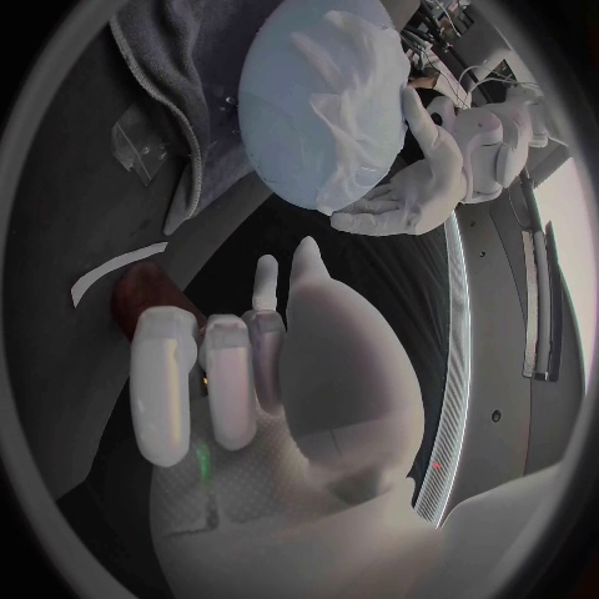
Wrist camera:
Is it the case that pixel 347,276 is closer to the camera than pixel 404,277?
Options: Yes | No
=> Yes
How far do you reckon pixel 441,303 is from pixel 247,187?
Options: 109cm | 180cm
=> 180cm
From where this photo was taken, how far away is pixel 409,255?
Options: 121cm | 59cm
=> 121cm
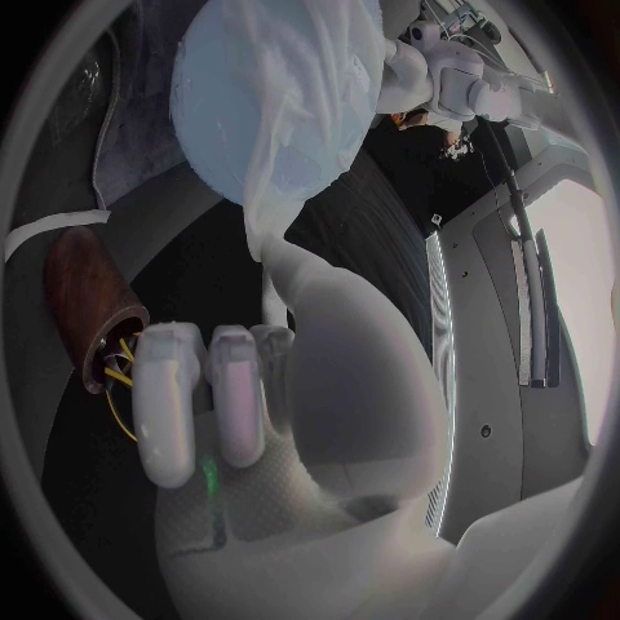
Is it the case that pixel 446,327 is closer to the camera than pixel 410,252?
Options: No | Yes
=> Yes
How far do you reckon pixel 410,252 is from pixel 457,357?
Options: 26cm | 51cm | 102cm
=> 102cm
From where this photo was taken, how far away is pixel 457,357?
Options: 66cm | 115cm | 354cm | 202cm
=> 115cm
